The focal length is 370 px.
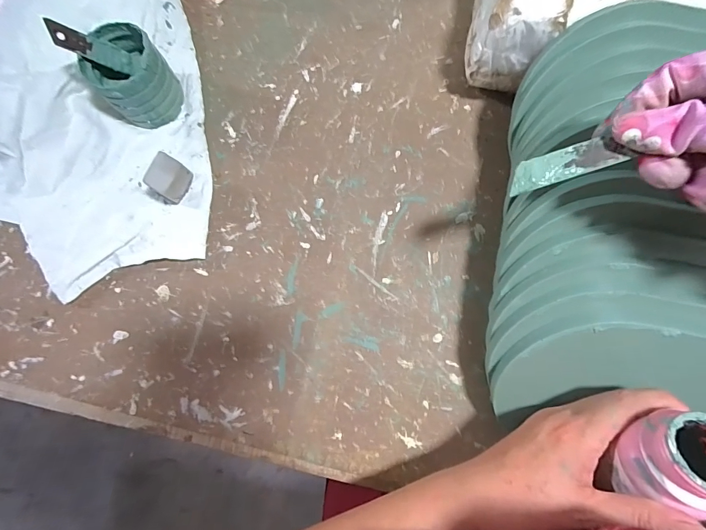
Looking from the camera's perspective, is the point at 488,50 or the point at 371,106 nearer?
the point at 488,50

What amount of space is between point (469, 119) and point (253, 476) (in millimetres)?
1307

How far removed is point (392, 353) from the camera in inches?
13.39

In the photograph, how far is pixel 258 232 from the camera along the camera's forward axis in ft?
1.17

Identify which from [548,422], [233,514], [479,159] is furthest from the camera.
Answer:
[233,514]

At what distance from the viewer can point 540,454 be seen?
0.24 meters

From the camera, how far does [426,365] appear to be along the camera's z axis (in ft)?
1.11

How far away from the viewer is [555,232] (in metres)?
0.26

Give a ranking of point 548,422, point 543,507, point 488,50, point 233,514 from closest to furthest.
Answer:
point 543,507
point 548,422
point 488,50
point 233,514

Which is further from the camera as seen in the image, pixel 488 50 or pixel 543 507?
pixel 488 50

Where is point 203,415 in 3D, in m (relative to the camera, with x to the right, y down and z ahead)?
(-0.133, 0.134, 0.332)

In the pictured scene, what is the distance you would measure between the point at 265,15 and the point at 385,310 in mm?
334

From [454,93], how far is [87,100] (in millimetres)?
364

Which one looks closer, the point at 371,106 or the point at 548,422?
the point at 548,422

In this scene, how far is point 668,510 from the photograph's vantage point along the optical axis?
203 mm

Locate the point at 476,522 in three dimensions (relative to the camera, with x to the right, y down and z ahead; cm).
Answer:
(7.6, 15.9, 23.1)

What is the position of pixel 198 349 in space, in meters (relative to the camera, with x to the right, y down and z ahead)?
(-0.141, 0.077, 0.340)

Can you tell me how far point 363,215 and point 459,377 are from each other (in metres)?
0.17

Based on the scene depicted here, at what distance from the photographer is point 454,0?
40.0cm

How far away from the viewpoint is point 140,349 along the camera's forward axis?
1.107 feet

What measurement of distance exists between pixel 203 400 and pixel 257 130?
26.2 centimetres

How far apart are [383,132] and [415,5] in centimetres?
15.0

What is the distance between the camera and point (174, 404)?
1.095 ft
